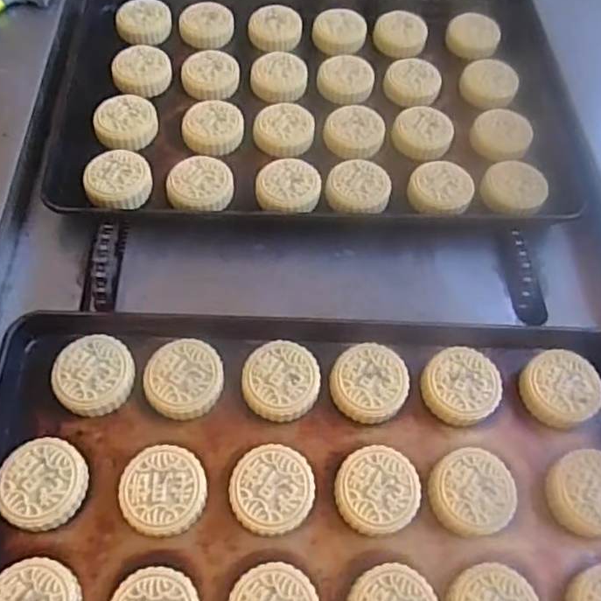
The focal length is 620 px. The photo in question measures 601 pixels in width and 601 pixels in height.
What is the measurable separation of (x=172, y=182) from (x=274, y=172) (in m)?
0.111

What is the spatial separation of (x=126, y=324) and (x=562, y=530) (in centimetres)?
43.7

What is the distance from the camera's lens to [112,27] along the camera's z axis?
81.0 centimetres

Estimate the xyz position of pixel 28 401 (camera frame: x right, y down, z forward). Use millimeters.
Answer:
(-249, 93, 566)

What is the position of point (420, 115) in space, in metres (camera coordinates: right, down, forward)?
(0.144, -0.222, 0.742)

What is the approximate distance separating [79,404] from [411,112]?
497 millimetres

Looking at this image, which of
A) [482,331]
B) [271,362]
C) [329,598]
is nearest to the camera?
[329,598]

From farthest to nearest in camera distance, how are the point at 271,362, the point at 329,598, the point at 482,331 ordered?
the point at 482,331
the point at 271,362
the point at 329,598

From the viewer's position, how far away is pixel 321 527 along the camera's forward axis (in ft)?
1.766

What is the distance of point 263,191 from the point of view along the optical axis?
0.676 m

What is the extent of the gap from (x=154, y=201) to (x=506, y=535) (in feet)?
1.597

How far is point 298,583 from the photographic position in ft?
1.624

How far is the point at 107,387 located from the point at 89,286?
0.433 ft

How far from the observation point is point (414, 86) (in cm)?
78.2

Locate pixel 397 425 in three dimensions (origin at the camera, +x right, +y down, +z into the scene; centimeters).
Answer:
(9.1, 11.7, 58.5)

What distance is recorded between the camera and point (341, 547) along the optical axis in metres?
0.531

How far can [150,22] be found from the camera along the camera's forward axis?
2.659 feet

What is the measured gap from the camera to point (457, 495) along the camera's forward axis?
53.7 cm

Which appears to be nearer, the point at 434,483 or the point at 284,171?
the point at 434,483

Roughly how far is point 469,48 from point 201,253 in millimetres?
472

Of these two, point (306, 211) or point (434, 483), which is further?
point (306, 211)

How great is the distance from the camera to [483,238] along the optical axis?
707 mm

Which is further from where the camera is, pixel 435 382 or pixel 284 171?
pixel 284 171
